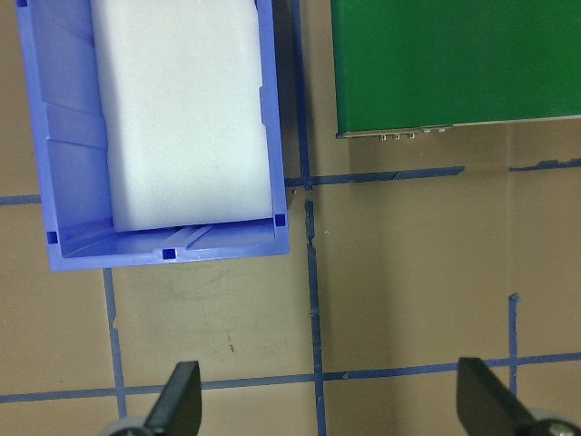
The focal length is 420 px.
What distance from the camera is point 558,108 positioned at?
1.341 ft

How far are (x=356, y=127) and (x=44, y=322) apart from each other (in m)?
0.425

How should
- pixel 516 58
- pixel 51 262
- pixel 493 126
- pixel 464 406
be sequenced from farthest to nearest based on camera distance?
pixel 493 126
pixel 516 58
pixel 51 262
pixel 464 406

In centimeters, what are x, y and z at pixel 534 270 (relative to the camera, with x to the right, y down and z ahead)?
(28.5, 6.1, 49.8)

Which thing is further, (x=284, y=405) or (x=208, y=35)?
(x=284, y=405)

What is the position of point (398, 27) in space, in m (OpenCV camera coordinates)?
(0.099, -0.182, 0.401)

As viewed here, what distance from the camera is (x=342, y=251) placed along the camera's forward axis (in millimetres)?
493

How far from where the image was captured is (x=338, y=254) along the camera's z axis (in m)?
0.493

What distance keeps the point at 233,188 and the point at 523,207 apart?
33.5cm

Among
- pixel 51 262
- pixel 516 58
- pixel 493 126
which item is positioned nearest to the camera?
pixel 51 262

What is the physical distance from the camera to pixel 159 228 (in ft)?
1.479

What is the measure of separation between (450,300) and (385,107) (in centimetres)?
24.5

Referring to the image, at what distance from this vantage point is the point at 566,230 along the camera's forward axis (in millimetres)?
493

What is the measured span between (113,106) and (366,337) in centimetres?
38.4

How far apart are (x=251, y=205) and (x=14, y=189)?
0.276m

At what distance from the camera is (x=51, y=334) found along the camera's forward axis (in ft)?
1.641

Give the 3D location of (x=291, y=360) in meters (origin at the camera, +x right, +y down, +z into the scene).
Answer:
(-0.003, 0.171, 0.507)

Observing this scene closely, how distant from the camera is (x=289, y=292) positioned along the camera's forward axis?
498 millimetres

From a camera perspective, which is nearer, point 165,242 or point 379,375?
point 165,242

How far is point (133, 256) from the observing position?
1.159ft

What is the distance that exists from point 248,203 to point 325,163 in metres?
0.101

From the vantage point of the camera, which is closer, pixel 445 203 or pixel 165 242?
pixel 165 242

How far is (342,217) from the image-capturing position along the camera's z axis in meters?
0.488
